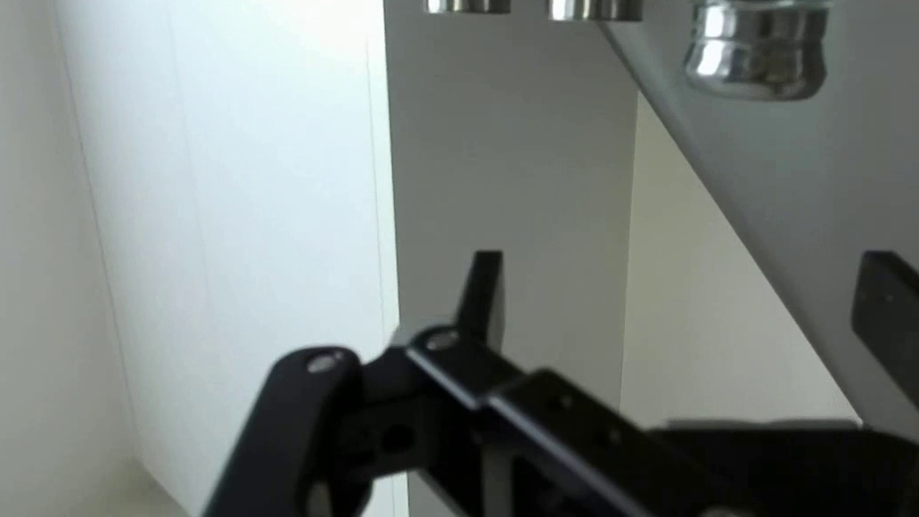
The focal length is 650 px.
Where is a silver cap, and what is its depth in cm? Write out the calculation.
Location: (756, 59)
Edges: (691, 45), (823, 53)
Apparent size = sqrt((823 - 691)^2 + (53 - 45)^2) = 132 px
True size: about 3.2 cm
Depth = focal length * true size / apparent size = 650 * 3.2 / 132 = 15.8 cm
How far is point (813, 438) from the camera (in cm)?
9.4
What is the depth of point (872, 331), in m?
0.15
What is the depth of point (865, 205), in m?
0.28
